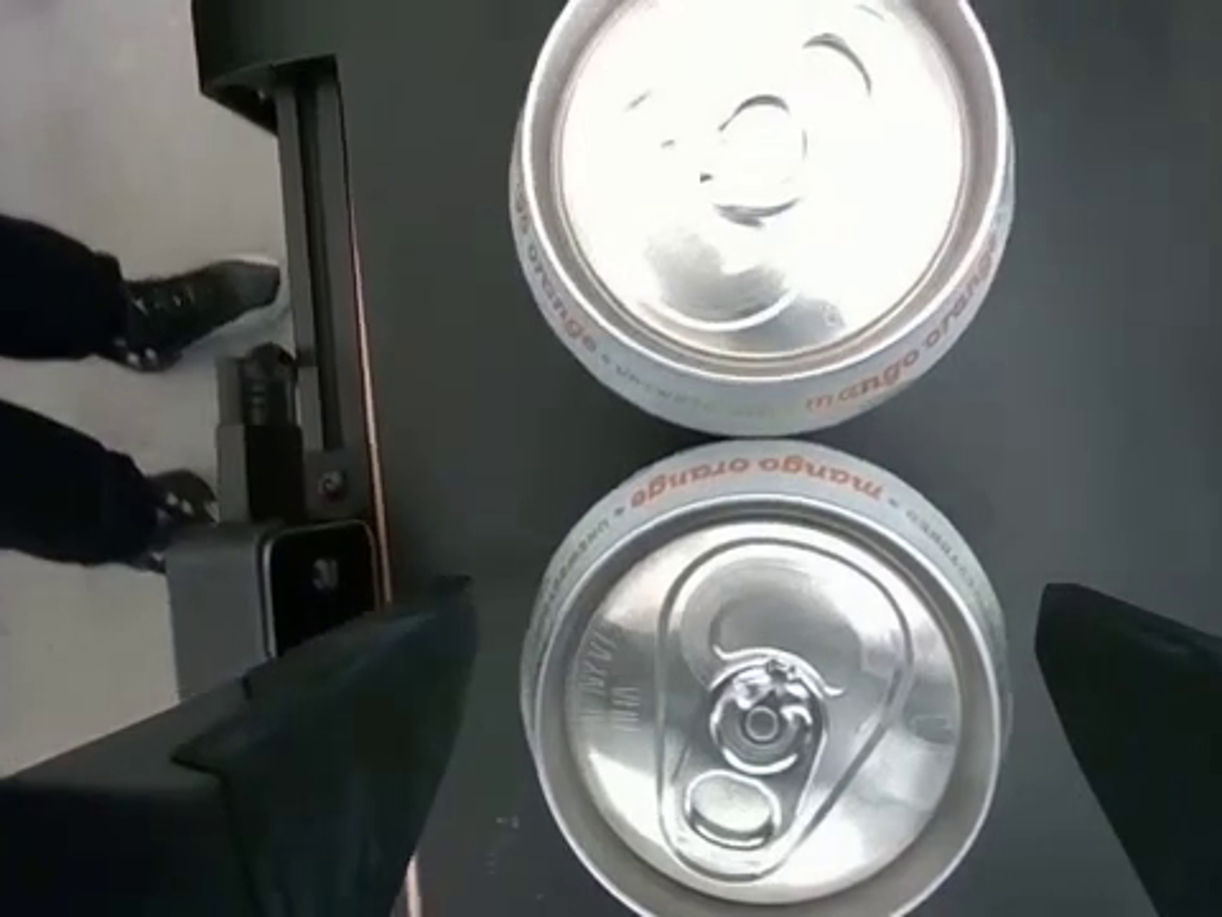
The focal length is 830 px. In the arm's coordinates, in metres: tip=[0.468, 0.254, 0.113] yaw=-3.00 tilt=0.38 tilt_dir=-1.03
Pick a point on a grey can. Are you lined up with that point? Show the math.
Grey can: at (767, 650)
Where the gripper would land: (762, 602)
Offset right in the picture ≈ 0.002 m
Offset up in the picture ≈ -0.002 m
Picture right, in the arm's axes = (cos(yaw), sin(yaw)) = (cos(-3.00), sin(-3.00)) = (-0.990, -0.141)
Picture up, in the arm's axes = (-sin(yaw), cos(yaw)) = (0.141, -0.990)
Move = offset right × picture right + offset up × picture up = 0.002 × (-0.990, -0.141) + (-0.002) × (0.141, -0.990) = (-0.002, 0.002) m
Goal = tip + move = (0.468, 0.254) + (-0.002, 0.002) = (0.466, 0.256) m
Distance to move = √((-0.002)² + 0.002²) = 0.003 m
Lined up (within 0.02 m)? 0.003 < 0.02, so yes
